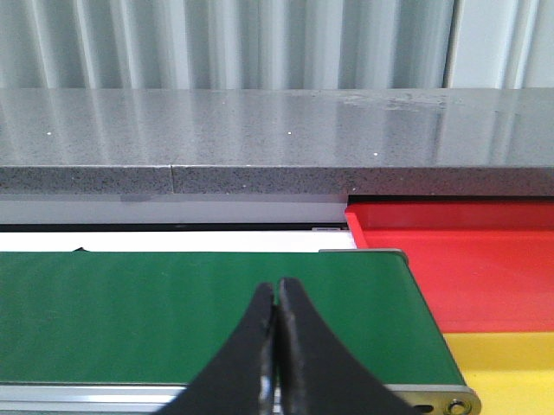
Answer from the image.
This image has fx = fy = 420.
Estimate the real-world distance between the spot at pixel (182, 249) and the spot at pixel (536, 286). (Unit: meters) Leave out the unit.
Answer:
0.390
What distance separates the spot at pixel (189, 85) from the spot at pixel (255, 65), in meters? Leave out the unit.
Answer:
0.168
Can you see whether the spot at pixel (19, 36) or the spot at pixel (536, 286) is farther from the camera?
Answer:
spot at pixel (19, 36)
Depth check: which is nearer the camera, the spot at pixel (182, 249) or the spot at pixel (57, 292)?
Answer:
spot at pixel (57, 292)
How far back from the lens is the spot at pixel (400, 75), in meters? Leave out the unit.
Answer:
1.023
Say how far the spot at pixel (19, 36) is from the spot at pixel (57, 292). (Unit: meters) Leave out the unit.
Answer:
0.897
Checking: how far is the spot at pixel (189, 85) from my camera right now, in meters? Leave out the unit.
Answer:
1.016
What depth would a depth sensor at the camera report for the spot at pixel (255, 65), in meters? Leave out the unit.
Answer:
1.035
